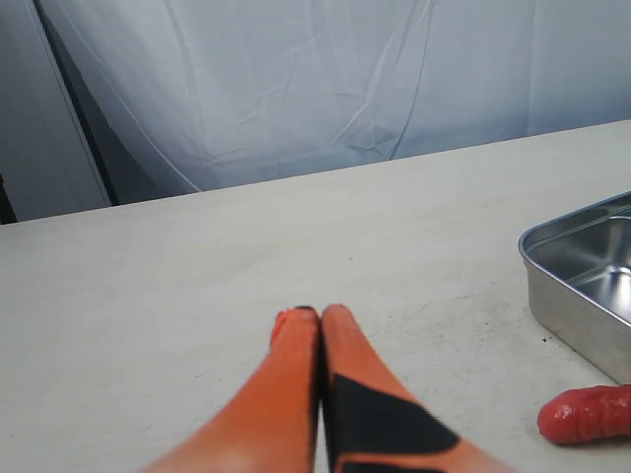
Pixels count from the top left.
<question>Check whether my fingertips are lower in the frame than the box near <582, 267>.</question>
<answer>Yes.</answer>
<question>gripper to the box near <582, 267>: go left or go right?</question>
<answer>In this image, the box near <582, 267> sits on the gripper's right.</answer>
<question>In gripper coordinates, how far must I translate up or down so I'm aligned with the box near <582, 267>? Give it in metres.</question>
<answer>In the gripper's frame, the vertical correction needed to align with the box near <582, 267> is 0.114 metres down.</answer>
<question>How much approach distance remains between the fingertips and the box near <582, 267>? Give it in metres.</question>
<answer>Measured along the approach axis, the fingertips are short of the box near <582, 267> by 0.268 metres.</answer>
